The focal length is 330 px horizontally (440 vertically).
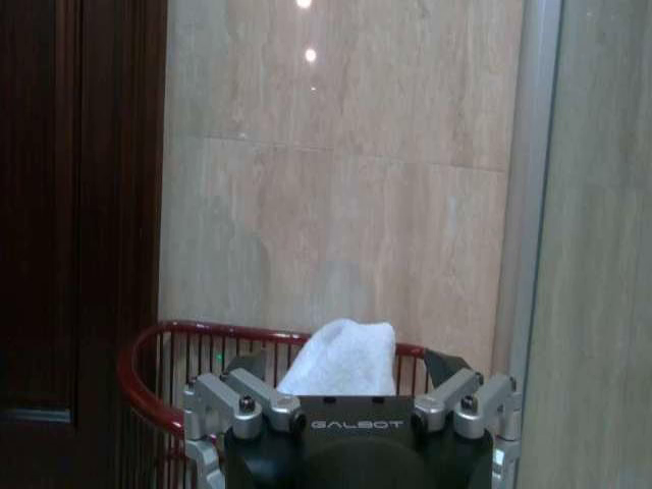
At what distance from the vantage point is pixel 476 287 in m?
0.495

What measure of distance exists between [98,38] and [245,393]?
0.631 meters

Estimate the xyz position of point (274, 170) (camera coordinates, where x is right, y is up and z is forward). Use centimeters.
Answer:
(-7.9, 8.7, 47.7)

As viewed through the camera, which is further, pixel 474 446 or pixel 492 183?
pixel 492 183

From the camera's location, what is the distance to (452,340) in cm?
49.9

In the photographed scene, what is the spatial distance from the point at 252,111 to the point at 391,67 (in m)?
0.206

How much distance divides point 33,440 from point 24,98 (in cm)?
45.9

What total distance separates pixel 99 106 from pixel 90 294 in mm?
249

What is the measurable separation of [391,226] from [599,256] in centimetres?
31.1

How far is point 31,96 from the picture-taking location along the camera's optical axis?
56.5cm

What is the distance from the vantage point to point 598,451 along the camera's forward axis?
50.0 centimetres

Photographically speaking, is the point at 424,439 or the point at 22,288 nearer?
the point at 424,439

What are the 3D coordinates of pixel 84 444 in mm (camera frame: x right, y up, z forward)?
(-447, -266, 596)

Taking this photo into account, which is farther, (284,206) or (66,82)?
(66,82)

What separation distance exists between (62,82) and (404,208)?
0.601m

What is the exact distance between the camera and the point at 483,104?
478 millimetres

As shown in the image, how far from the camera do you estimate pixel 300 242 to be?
485 mm

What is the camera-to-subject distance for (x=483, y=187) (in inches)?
19.14

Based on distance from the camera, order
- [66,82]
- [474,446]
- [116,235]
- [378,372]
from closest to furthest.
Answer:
[474,446]
[378,372]
[116,235]
[66,82]

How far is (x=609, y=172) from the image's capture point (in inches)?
18.79

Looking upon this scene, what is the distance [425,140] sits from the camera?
480 millimetres

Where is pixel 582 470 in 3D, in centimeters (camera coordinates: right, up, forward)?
(39.0, -25.4, 50.2)

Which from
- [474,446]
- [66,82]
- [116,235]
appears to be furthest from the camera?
[66,82]
